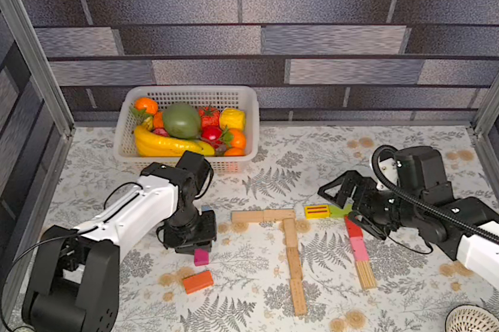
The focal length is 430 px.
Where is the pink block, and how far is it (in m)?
(360, 252), 0.974 m
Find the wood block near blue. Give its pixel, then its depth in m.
(290, 226), 1.017 m
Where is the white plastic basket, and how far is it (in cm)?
(245, 97), 117.1 cm
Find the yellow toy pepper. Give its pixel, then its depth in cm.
(235, 118), 116.0 cm
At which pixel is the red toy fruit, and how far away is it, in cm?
(212, 118), 116.5 cm
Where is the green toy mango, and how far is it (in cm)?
(182, 121), 110.3 cm
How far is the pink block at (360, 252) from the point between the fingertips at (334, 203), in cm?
21.7
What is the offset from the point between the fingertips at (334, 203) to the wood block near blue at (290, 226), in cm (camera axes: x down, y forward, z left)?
7.2, 19.9, 6.6
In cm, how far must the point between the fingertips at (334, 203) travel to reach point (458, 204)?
25.7
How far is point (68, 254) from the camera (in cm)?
53.2
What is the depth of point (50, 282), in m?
0.49
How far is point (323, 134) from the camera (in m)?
1.21
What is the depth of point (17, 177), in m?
1.02
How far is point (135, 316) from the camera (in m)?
0.89
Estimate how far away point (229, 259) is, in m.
0.97
